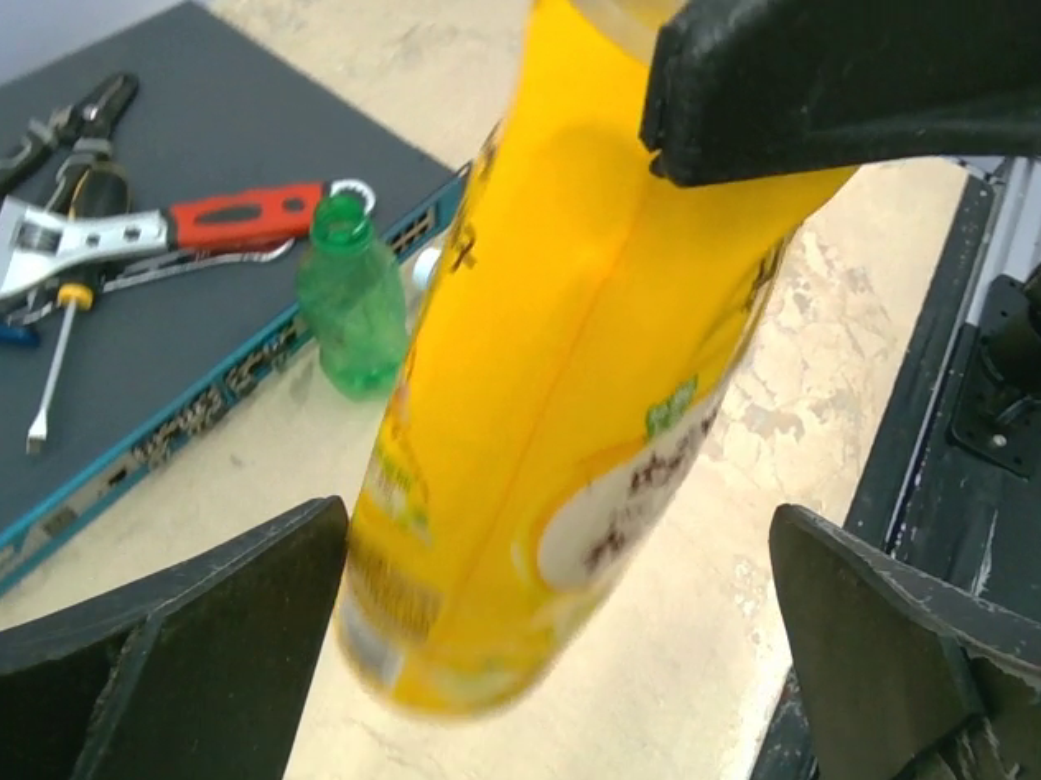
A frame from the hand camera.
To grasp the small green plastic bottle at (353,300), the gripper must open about 6 cm.
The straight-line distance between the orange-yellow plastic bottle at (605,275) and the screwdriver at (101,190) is 49 cm.
